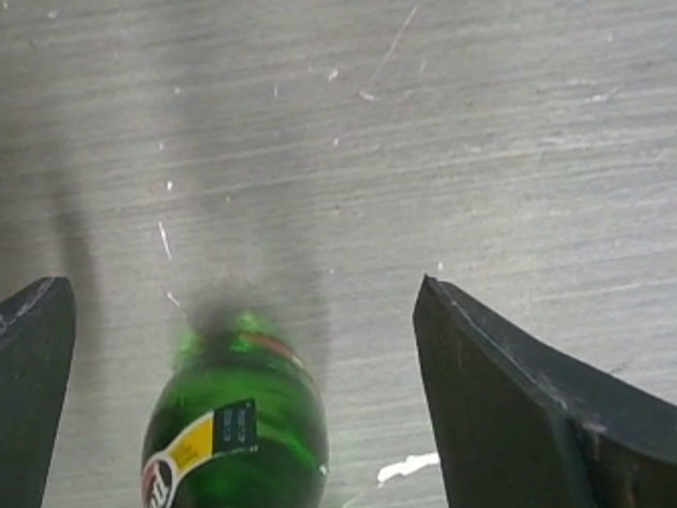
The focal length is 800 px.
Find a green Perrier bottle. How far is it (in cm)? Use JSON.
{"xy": [235, 444], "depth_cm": 23.9}
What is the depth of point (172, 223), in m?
0.35
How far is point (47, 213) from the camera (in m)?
0.36
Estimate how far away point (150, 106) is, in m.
0.35
